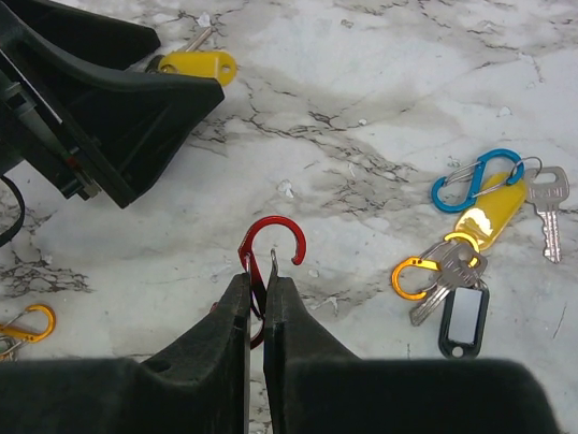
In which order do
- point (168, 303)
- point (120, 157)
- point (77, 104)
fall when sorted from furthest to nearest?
point (168, 303), point (120, 157), point (77, 104)

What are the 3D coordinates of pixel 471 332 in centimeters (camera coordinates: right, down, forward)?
(10.0, 6.4, 23.1)

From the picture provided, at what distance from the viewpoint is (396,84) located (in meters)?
0.254

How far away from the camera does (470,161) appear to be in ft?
0.797

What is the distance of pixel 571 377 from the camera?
223 mm

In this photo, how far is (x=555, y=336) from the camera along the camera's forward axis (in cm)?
22.7

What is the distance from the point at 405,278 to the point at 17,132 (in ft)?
0.665

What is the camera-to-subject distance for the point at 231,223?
0.841 feet

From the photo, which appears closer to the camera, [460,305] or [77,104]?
[77,104]

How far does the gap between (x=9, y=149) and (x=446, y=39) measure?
239 millimetres

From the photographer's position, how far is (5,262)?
27.2cm

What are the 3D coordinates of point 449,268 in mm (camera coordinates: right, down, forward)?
(87, 28, 228)

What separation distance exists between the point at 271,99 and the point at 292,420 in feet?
0.810

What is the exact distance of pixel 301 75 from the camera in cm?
26.2

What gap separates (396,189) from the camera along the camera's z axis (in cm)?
24.6

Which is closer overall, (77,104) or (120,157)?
(77,104)

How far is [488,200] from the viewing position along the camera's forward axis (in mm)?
233

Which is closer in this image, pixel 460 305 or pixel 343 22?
pixel 460 305

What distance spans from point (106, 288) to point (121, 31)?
15.4 centimetres

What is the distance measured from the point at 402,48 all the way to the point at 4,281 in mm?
292

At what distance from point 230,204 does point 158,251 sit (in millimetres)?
54

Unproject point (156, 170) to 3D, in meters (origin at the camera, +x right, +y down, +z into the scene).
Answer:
(-0.071, -0.025, 0.225)

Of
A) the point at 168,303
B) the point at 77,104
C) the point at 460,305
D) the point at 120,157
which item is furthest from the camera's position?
the point at 168,303
